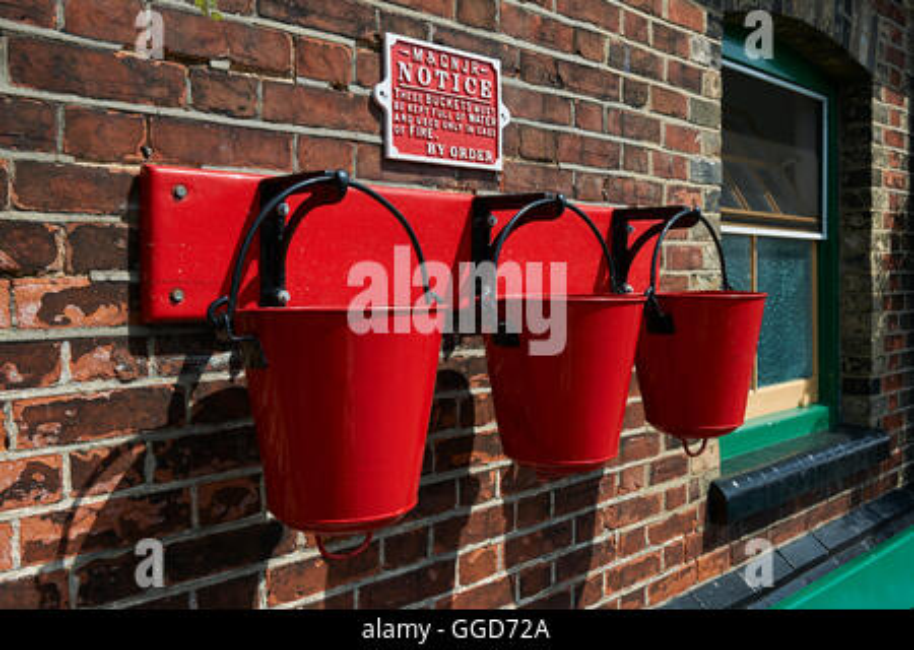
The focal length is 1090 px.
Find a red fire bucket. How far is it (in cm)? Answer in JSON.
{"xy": [336, 388], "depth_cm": 129.3}
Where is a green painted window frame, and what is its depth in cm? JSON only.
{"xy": [827, 265], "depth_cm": 305.2}
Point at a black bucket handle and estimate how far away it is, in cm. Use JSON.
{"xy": [340, 185], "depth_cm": 142.4}
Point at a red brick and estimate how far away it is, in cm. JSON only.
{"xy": [96, 72], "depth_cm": 140.4}
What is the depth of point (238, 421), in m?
1.531
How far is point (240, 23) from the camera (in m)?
1.526
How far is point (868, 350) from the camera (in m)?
2.970
